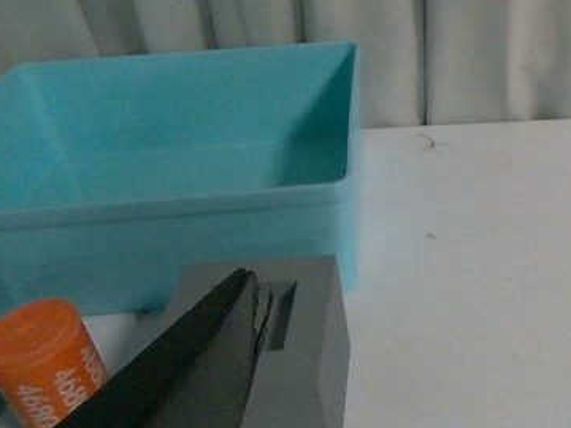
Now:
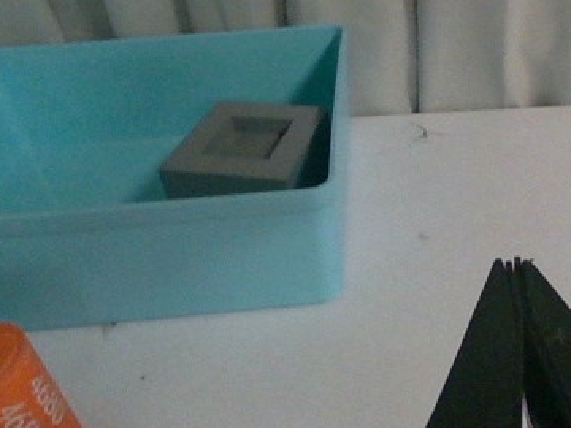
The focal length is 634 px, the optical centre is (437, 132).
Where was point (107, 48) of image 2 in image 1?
[138, 62]
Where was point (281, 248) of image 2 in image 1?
[301, 239]
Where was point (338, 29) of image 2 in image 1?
[352, 45]
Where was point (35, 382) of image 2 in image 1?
[85, 352]
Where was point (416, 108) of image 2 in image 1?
[424, 121]
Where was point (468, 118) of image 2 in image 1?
[473, 129]
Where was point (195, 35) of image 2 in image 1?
[221, 51]
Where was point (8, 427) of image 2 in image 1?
[61, 390]
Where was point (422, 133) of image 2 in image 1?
[430, 144]
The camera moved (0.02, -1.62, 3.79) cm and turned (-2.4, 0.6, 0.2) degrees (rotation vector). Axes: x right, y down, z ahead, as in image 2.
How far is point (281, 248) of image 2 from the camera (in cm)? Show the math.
Same point in image 1: (301, 239)
Lens distortion: small
Corrected for the turn = (301, 239) rotated by (2.4, -0.6, -0.2) degrees = (295, 213)
Shift in y = 213 - 248 = -35 px
Pixels from centre = 213 - 132 = 81 px
Depth = (focal length · move down - pixels from centre · move ahead) / shift = (634 · (-1.62) - 81 · 3.79) / (-35) = (-1027.08 - 306.99) / (-35) = -1334.07 / (-35) = 38.1 cm
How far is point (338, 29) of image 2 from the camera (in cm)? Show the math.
Same point in image 1: (352, 45)
Lens distortion: small
Corrected for the turn = (352, 45) rotated by (2.4, -0.6, -0.2) degrees = (344, 18)
Shift in y = 18 - 29 = -11 px
Pixels from centre = 18 - 132 = -114 px
Depth = (focal length · move down - pixels from centre · move ahead) / shift = (634 · (-1.62) - (-114) · 3.79) / (-11) = (-1027.08 - (-432.06)) / (-11) = -595.02 / (-11) = 54.1 cm
